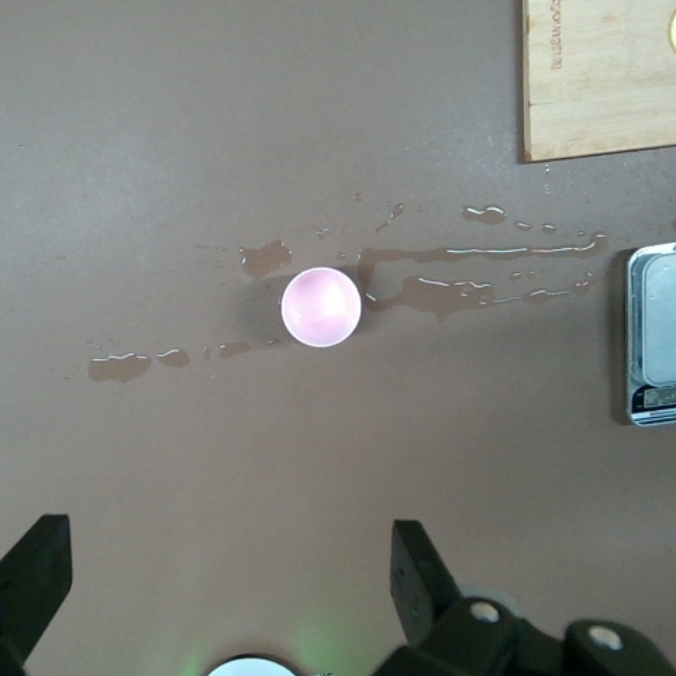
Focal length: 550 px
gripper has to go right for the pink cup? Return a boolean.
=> True
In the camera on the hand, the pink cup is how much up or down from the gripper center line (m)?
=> 0.069m up
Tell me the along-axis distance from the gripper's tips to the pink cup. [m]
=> 0.385m
